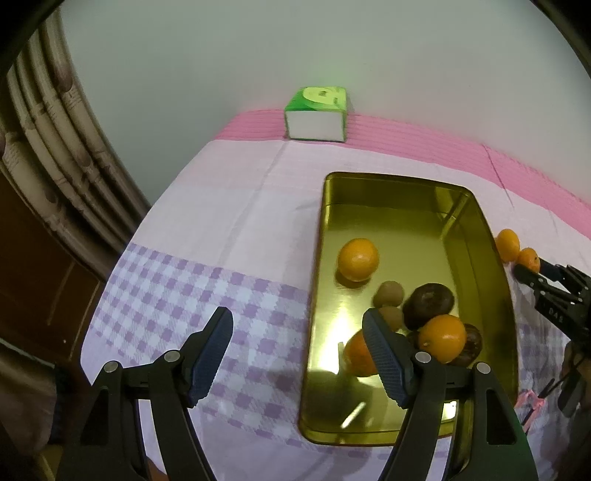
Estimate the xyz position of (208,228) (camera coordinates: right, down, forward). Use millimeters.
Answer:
(-102, -26, 251)

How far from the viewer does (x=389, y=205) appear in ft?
0.79

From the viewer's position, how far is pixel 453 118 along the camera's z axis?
31.2 cm

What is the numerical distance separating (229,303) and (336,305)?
0.10 metres

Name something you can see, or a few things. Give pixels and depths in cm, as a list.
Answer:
- tin (358,259): 17.8 cm

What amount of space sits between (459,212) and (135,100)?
808 mm

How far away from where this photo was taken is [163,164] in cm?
66.1

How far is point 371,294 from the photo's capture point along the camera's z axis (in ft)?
0.63

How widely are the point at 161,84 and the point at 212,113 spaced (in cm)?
18.2

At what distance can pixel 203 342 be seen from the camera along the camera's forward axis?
0.263 ft

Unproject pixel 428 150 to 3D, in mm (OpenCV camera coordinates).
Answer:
(223, -168, 309)

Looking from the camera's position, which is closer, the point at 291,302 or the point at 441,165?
the point at 291,302

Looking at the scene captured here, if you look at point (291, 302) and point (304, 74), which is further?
point (304, 74)

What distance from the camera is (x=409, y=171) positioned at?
11.09 inches

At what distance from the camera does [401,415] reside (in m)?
0.13

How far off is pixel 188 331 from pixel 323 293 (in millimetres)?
131

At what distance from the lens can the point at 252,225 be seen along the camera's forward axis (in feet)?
0.81

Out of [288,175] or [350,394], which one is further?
[288,175]
